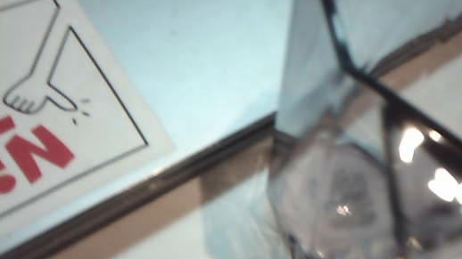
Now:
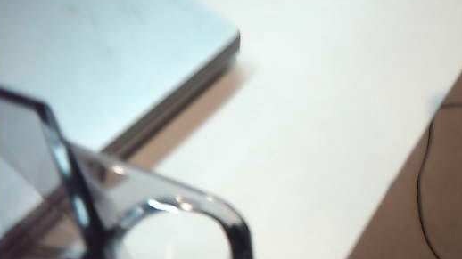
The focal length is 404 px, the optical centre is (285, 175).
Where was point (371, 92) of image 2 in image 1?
out of view
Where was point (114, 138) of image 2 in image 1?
[438, 27]
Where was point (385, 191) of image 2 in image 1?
out of view
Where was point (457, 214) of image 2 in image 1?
out of view
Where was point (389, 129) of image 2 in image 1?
out of view
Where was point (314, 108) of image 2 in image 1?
out of view
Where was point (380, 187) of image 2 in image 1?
out of view
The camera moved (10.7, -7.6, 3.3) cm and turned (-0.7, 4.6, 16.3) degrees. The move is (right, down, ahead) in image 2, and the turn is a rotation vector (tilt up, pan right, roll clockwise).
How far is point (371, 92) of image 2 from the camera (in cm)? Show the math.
Same point in image 1: out of view, so can't triangulate
Estimated depth ≈ 22.6 cm
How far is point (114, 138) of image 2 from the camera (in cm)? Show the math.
Same point in image 1: (438, 27)
Lens distortion: small
Corrected for the turn = (438, 27) rotated by (0.7, -4.6, -16.3) degrees = (356, -7)
Disparity in x = 356 - 114 = 242 px
Pixels from centre = 356 - 285 = 71 px
Depth = (focal length × move right - pixels from centre × move ahead) / disparity = (404 × 10.7 - 71 × 3.3) / 242 = (4322.8 - 234.3) / 242 = 4088.5 / 242 = 16.9 cm
